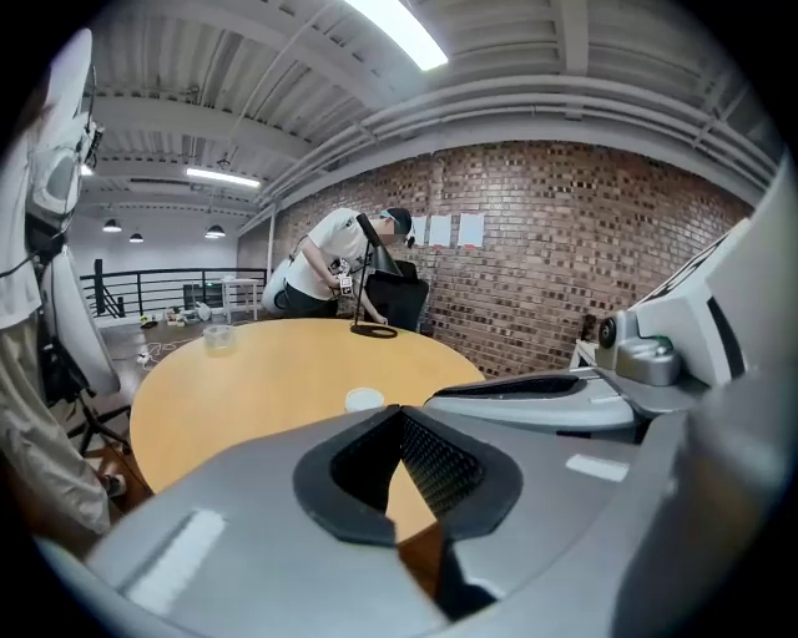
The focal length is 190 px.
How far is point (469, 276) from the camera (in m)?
1.613
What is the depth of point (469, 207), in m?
1.530
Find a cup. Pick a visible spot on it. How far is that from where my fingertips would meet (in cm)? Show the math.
Where the fingertips would meet: at (412, 403), depth ≈ 11.0 cm
Cup: at (364, 399), depth ≈ 26.7 cm
Ahead = object depth - fingertip depth = 26.7 - 11.0 = 15.7 cm
Right of the fingertips ≈ -6.0 cm
Down from the fingertips ≈ 7.1 cm
Distance = √(ahead² + right² + down²) = √(15.7² + (-6.0)² + 7.1²) = 18.2 cm
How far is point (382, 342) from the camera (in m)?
0.779
